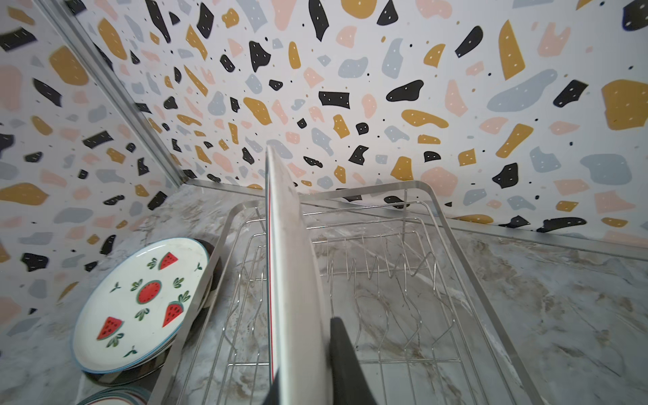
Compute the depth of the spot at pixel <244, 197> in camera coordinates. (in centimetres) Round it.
about 57 centimetres
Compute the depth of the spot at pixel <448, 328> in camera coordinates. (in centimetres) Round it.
about 29 centimetres
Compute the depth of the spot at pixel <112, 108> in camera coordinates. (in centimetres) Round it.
about 54 centimetres
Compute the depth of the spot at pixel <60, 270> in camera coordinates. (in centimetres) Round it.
about 49 centimetres
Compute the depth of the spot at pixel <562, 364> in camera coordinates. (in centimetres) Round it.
about 25 centimetres
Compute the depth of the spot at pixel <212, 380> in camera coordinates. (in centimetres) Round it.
about 30 centimetres
